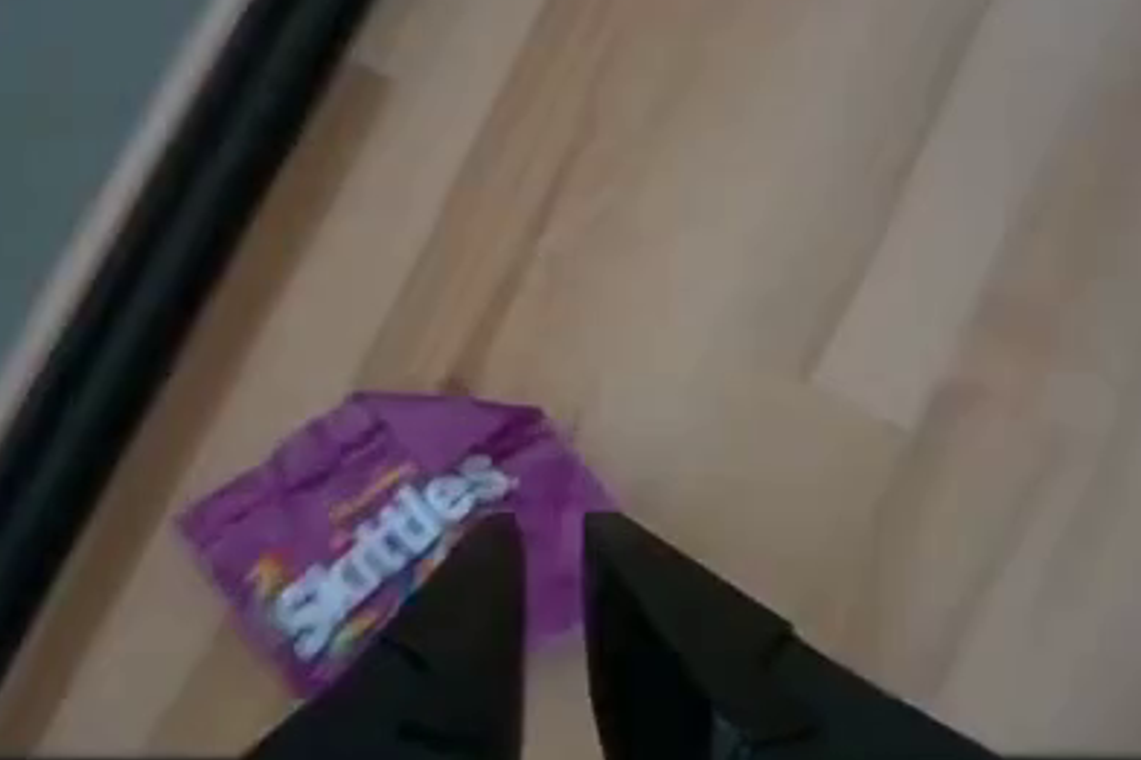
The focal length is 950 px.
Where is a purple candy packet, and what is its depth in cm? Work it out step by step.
Location: (324, 531)
Edges: (254, 644), (565, 444)
Span in the image = sqrt((565 - 254)^2 + (644 - 444)^2) = 370 px
Physical span: about 8.3 cm
Distance = focal length * physical span / span in the image = 950 * 8.3 / 370 = 21.3 cm
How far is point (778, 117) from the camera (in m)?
0.215
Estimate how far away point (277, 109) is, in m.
0.226
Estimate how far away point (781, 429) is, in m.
0.203
